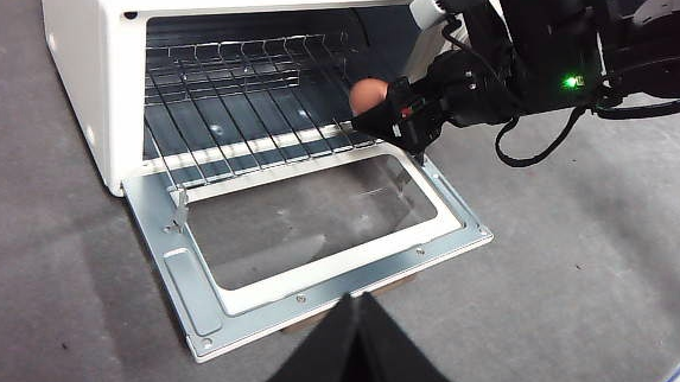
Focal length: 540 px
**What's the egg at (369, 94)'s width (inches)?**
About 1.7 in.

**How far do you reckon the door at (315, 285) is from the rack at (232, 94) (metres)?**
About 0.246 m.

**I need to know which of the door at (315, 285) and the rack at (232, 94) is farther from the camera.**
The rack.

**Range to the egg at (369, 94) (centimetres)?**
About 51.3 cm.

